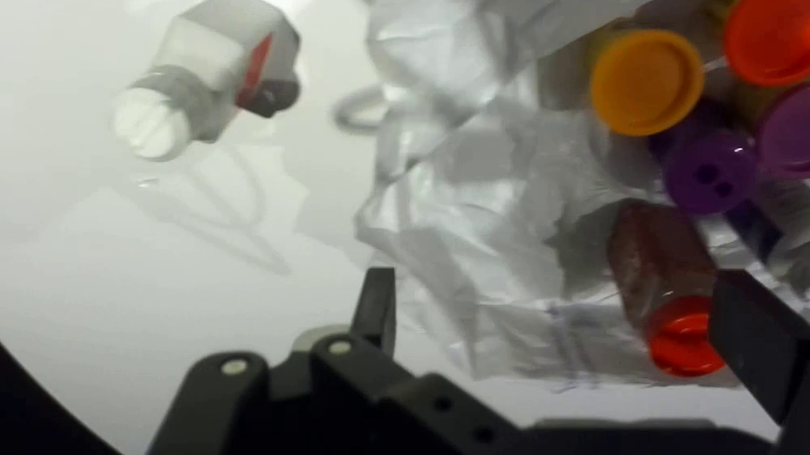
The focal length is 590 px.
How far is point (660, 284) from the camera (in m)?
0.311
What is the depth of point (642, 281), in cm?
32.5
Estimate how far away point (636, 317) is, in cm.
32.3
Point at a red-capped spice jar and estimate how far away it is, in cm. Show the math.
Position in the image: (662, 263)
Edges: (640, 201), (700, 375)
Span in pixels = sqrt((700 - 640)**2 + (375 - 201)**2) = 184 px
True span ~ 10.9 cm
Depth = focal length * true span / span in pixels = 590 * 10.9 / 184 = 35.0 cm
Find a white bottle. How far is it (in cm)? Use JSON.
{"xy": [219, 71], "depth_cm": 25.9}
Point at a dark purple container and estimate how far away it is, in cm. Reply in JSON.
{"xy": [705, 156], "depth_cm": 29.6}
